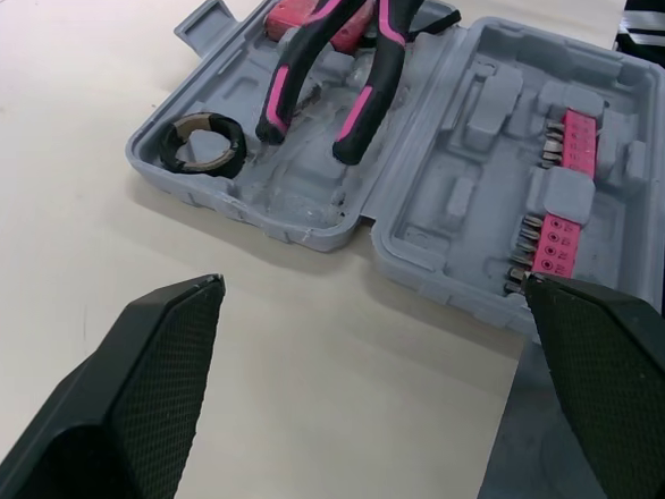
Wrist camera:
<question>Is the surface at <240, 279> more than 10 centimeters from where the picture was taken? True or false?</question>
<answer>true</answer>
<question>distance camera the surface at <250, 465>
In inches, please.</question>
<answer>6.0 inches</answer>
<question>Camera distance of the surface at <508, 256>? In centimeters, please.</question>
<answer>19.4 centimeters</answer>
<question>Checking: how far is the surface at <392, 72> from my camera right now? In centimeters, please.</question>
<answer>18.3 centimeters</answer>
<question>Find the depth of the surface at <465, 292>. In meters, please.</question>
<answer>0.172 meters</answer>
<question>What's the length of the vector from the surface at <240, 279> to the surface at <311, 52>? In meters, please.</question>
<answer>0.107 meters</answer>
